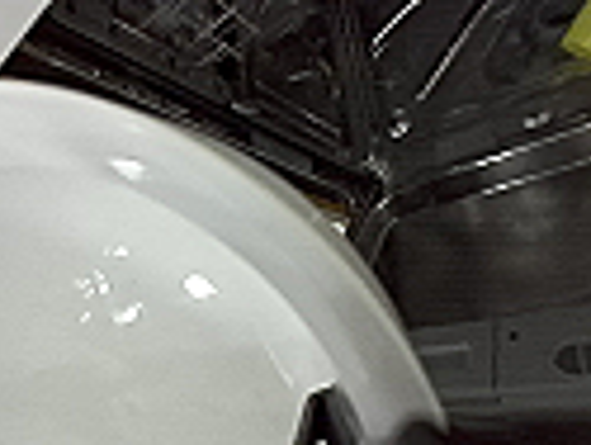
lens-to-pixel (408,92) distance = 0.757 meters
true distance pixel (186,239) to pixel (196,215) = 0.023 meters
pixel (314,258) vs pixel (186,239) farther = Pixel (186,239)
